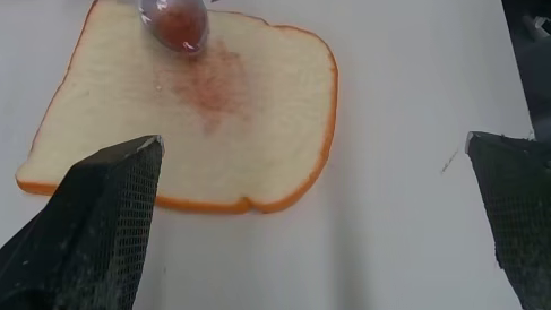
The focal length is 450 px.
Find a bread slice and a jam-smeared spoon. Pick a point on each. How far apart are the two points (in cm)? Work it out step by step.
Bread slice: at (183, 111), depth ≈ 21.2 cm
Jam-smeared spoon: at (162, 6), depth ≈ 20.5 cm
Offset in the image plane ≈ 4.9 cm
Depth offset = 21.2 - 20.5 = 0.7 cm
Total distance = sqrt(offset in the image plane^2 + depth offset^2) = sqrt(4.9^2 + 0.7^2) = 4.9 cm
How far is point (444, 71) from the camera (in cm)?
23.3
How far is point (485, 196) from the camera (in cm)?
9.4
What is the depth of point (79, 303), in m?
0.061
